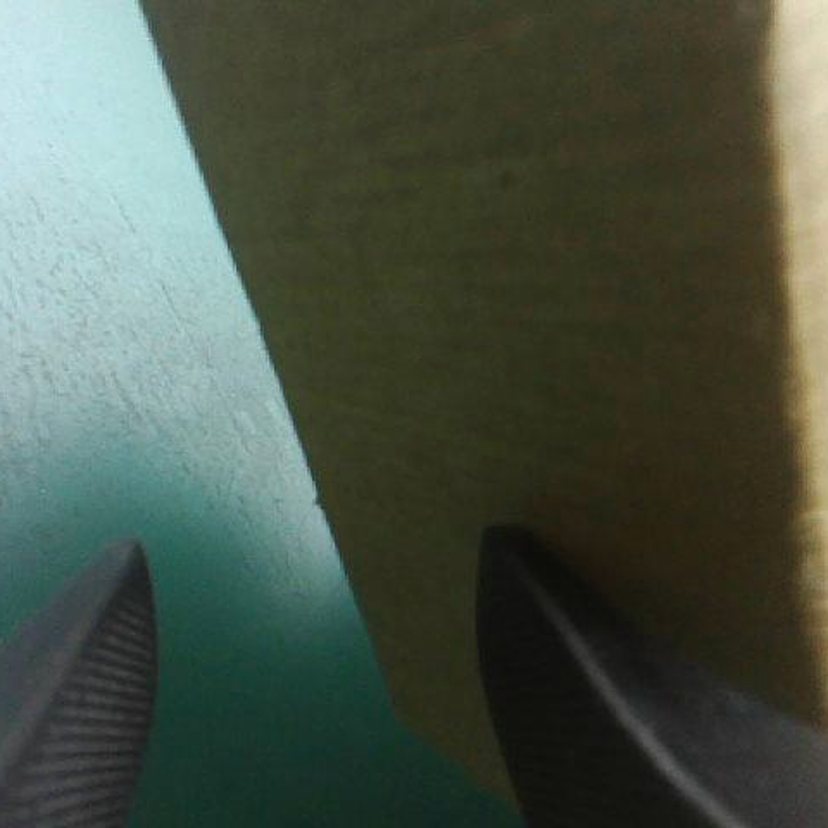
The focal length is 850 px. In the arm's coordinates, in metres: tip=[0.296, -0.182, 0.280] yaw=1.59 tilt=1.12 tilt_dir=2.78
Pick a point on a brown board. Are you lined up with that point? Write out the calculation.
Brown board: pixel (501, 292)
Going straight down, the gripper lands at: (316, 594)
Error right in the picture ~ -0.005 m (as if seen from straight overhead; perspective puts the point's pixel right of the landing spot)
Error up in the picture ~ 0.022 m
Picture right, in the arm's axes = (cos(yaw), sin(yaw)) = (cos(1.59), sin(1.59)) = (-0.019, 1.000)
Picture up, in the arm's axes = (-sin(yaw), cos(yaw)) = (-1.000, -0.019)
Move = error right * picture right + error up * picture up = -0.005 * (-0.019, 1.000) + 0.022 * (-1.000, -0.019) = (-0.022, -0.005) m
Target = tip + move = (0.296, -0.182) + (-0.022, -0.005) = (0.274, -0.187) m
Length of the move = sqrt((-0.022)**2 + (-0.005)**2) = 0.023 m
Lined up (within 0.02 m)? 0.023 >= 0.02, so no
